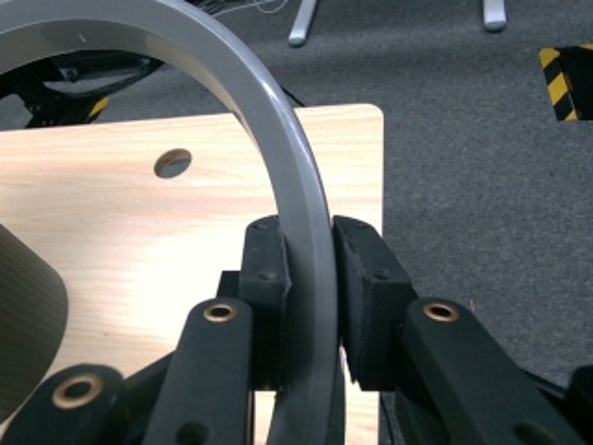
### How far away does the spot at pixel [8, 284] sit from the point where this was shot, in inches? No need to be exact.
Depth: 13in.

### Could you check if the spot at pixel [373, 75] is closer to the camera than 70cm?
No.

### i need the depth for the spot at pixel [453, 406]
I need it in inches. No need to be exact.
It's about 2in away.

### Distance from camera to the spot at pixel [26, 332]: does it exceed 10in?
Yes.

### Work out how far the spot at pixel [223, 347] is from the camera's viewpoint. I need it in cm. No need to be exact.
Depth: 6cm.

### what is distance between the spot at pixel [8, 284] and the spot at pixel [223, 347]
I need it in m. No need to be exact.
~0.35m

